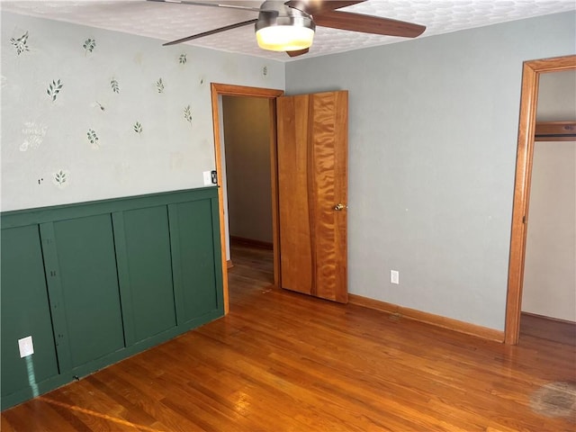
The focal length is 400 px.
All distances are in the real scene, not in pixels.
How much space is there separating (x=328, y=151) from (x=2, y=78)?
2.44 meters

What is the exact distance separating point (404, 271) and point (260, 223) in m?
2.90

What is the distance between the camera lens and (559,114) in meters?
3.29

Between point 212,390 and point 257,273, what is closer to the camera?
point 212,390

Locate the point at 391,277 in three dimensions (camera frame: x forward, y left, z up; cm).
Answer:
(361, -94, -56)

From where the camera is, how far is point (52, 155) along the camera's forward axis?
2520 millimetres

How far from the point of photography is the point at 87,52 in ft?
8.61

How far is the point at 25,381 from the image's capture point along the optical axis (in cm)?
248

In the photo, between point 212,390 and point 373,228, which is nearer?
point 212,390

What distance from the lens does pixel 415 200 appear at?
3371 mm

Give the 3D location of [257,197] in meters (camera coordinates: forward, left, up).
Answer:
(5.98, 0.45, 0.28)

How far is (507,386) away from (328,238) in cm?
186

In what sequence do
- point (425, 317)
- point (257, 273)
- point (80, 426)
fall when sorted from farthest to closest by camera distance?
point (257, 273) → point (425, 317) → point (80, 426)

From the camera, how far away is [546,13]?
2.59 m

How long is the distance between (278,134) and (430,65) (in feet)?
5.03

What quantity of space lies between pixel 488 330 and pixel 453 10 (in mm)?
2327

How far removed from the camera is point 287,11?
63.6 inches

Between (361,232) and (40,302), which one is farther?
(361,232)

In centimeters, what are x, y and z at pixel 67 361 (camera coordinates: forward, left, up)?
(266, 147, -97)

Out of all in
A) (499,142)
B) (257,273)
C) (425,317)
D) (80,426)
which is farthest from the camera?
(257,273)

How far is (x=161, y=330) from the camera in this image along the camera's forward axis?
321 centimetres

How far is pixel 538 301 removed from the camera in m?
3.48

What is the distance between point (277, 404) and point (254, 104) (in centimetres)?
430
